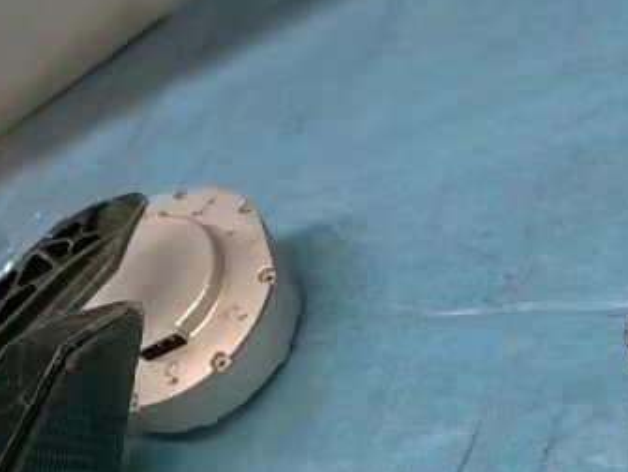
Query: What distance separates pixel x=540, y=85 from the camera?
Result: roughly 263 mm
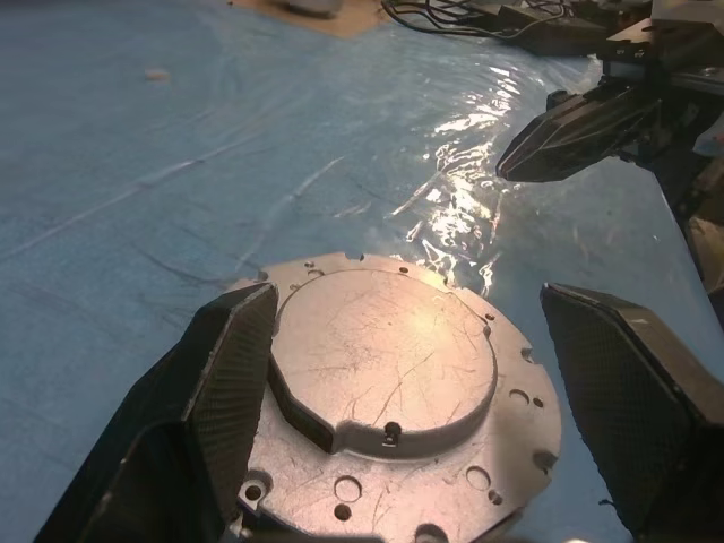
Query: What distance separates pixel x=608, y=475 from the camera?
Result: roughly 76 mm
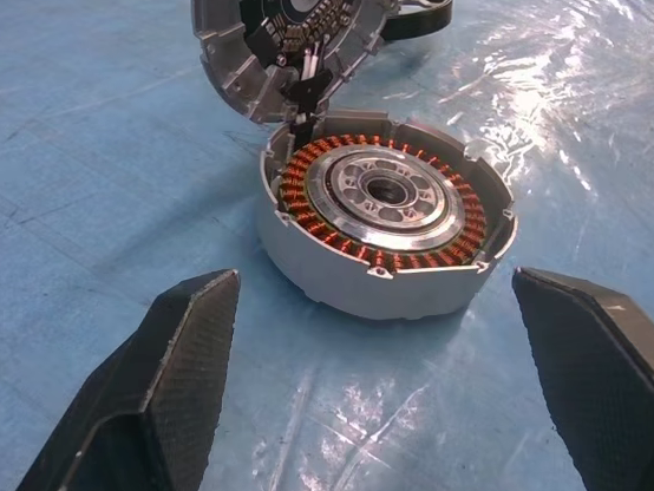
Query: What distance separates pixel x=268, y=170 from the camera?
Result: roughly 164 mm
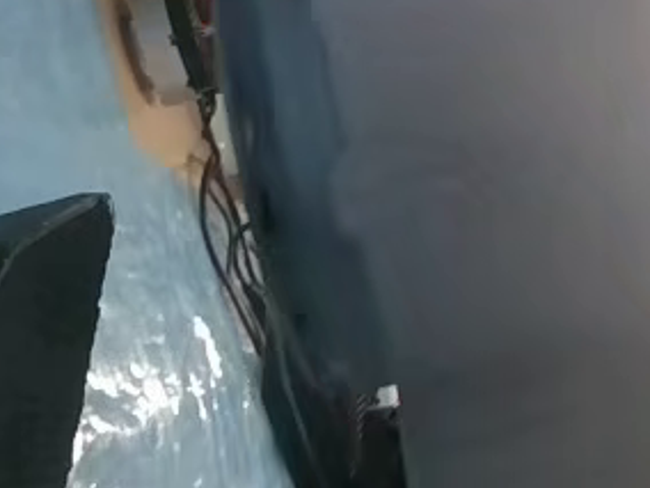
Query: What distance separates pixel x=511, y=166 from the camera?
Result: roughly 75 mm
